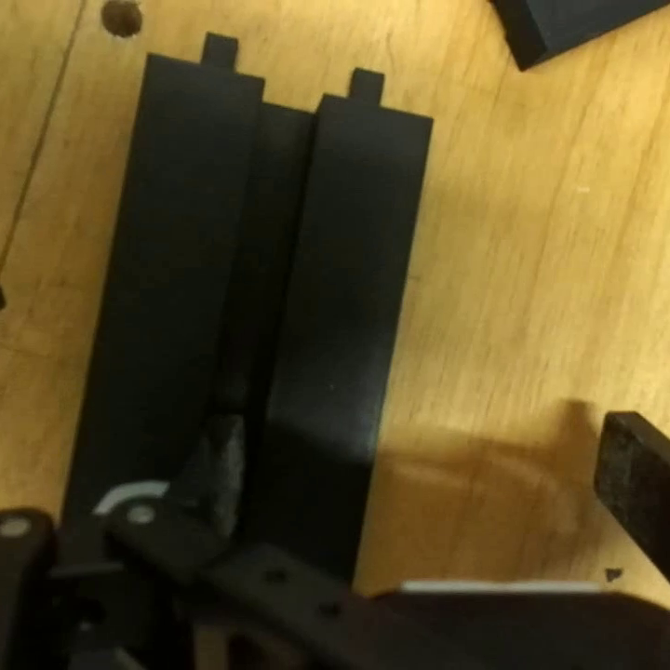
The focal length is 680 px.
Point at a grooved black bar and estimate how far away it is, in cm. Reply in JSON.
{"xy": [314, 454], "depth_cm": 15.2}
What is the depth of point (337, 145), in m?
0.152
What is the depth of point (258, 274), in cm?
15.6
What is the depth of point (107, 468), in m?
0.146
